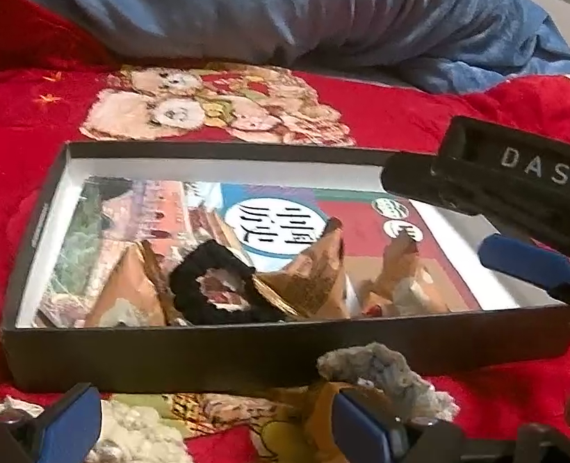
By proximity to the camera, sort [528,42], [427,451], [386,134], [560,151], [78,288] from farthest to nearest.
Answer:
[528,42] → [386,134] → [78,288] → [560,151] → [427,451]

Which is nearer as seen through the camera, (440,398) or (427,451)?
(427,451)

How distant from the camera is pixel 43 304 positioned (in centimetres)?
25.1

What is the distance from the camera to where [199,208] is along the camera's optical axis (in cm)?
37.0

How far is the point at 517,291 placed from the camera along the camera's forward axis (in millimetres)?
342

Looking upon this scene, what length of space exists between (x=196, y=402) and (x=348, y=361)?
76 millimetres

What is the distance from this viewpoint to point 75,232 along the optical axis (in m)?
0.320

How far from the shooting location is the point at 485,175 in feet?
0.510

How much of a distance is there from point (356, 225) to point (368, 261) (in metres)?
0.044

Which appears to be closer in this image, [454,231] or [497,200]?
[497,200]

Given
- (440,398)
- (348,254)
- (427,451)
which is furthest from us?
(348,254)

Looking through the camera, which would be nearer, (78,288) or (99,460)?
(99,460)

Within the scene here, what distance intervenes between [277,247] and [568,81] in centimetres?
66.5

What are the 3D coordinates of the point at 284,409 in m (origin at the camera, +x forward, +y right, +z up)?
(0.236, 0.001, -0.084)

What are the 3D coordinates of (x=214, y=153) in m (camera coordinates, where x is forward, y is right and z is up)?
(0.407, -0.055, 0.063)

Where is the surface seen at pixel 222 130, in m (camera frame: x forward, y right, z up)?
(0.517, -0.062, 0.103)

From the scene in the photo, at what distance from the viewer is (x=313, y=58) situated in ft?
2.703

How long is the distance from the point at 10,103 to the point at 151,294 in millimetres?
407

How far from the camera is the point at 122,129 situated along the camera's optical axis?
485mm

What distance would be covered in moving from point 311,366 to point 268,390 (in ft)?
0.078

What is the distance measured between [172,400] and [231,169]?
0.226 m

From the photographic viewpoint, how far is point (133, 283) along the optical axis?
0.221 m

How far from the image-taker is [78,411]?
0.113m
